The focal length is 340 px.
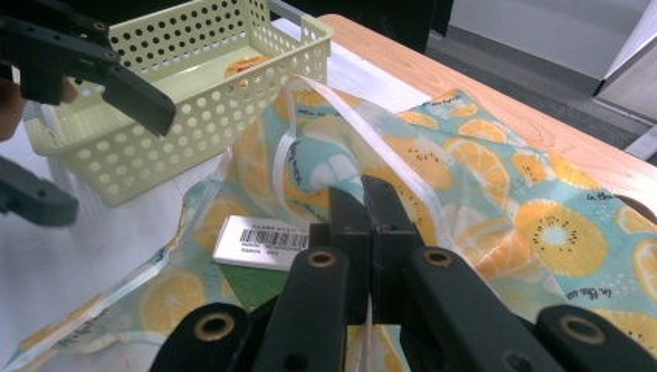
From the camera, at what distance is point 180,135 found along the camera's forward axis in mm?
320

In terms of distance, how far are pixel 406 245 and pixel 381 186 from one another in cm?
3.4

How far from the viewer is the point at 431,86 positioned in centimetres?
45.3

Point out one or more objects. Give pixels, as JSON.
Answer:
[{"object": "translucent ribbon handle", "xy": [375, 144]}]

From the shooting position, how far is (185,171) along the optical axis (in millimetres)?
350

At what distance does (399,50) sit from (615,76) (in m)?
1.387

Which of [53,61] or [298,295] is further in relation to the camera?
[53,61]

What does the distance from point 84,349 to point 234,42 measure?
1.402ft

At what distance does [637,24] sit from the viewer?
1.148 meters

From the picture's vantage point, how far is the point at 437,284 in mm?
64

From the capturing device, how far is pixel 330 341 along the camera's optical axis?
52 mm

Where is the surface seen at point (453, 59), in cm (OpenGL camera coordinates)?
(60.2, 60.5, -161.2)

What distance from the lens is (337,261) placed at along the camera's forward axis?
0.072 meters

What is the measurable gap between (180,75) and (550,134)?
48.2cm

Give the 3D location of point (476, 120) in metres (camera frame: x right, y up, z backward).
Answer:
(0.157, 0.069, -0.356)

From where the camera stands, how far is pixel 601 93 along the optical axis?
4.430ft

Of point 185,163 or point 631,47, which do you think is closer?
point 185,163

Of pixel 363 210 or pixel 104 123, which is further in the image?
pixel 104 123
